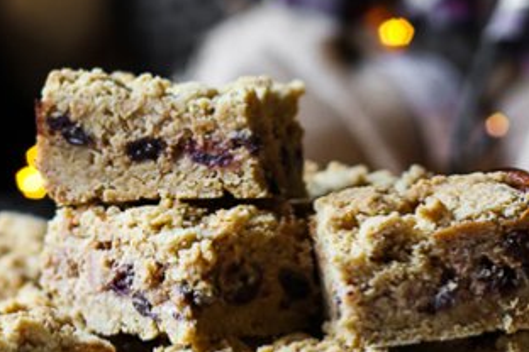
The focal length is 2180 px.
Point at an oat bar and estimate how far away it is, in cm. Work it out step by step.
Position in the image: (183, 269)
Opposite edges: (44, 263), (312, 280)
Size in the image = √((312 - 44)² + (280 - 263)²) = 269 px
Real size ≈ 7.0 cm
Distance from the camera = focal length × real size / size in the image = 2180 × 7.0 / 269 = 56.7 cm
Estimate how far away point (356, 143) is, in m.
0.81
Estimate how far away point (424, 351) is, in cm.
56.1
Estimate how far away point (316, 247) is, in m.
0.57
